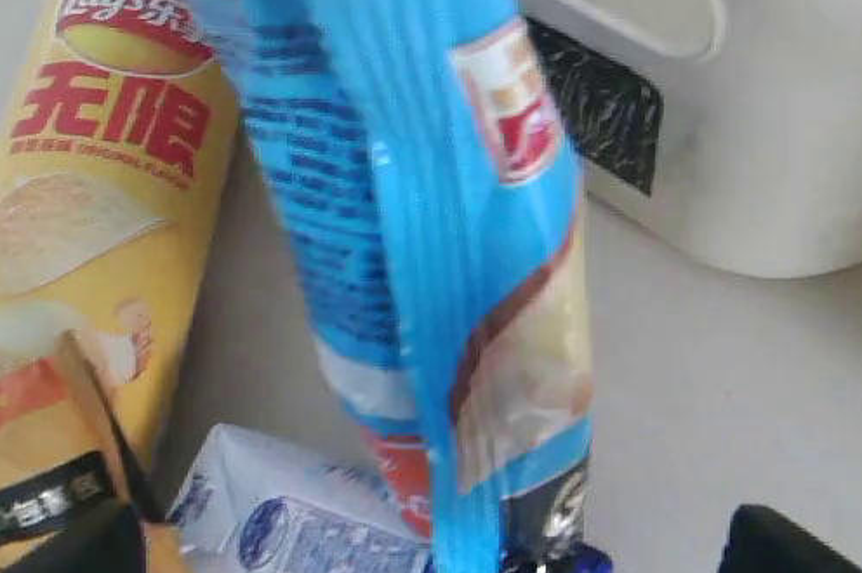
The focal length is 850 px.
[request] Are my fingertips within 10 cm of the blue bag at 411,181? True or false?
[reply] true
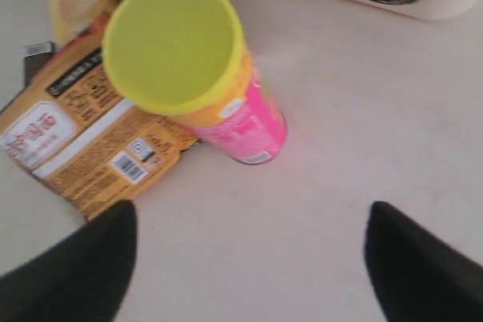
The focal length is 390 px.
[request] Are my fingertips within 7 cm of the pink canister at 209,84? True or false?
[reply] false
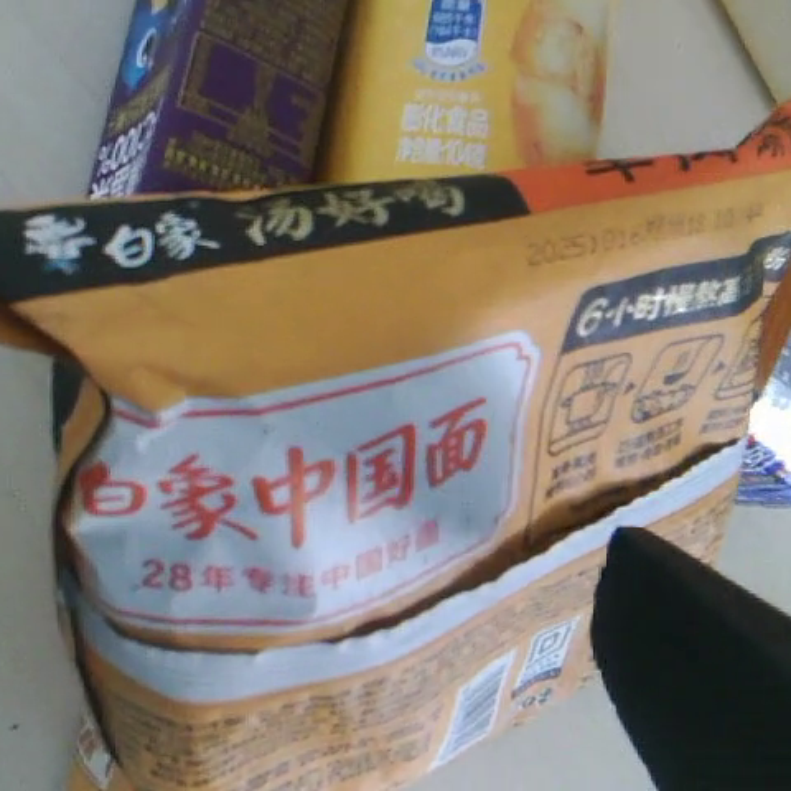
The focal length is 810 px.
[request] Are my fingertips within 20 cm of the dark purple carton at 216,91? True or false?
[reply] true
